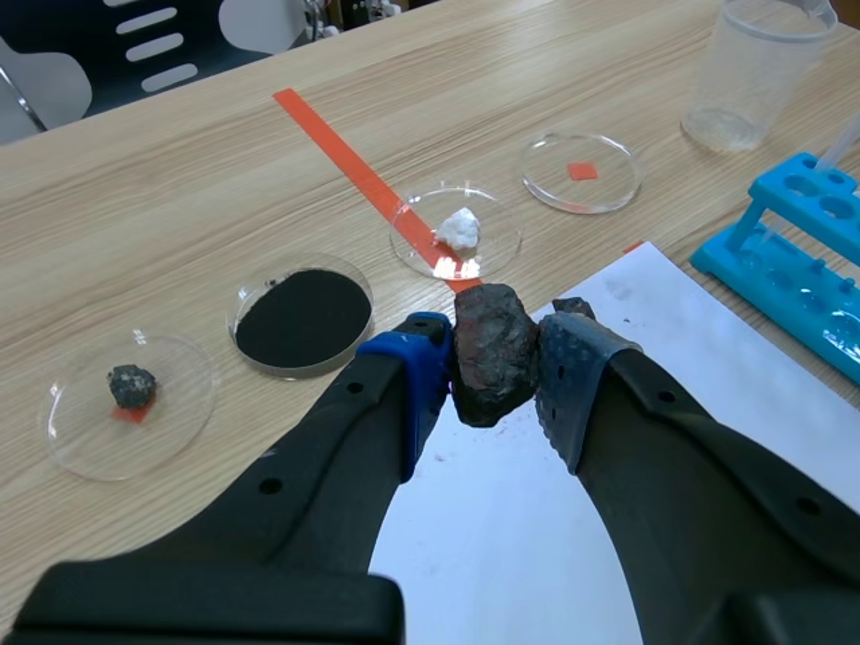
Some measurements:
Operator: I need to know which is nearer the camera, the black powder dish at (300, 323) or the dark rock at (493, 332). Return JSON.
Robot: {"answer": "dark rock"}
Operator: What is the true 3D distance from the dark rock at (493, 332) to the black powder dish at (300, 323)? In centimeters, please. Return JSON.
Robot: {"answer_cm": 20.2}
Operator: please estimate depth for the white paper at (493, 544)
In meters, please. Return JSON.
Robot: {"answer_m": 0.249}
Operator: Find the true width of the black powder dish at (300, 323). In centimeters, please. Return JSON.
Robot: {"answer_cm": 8.5}
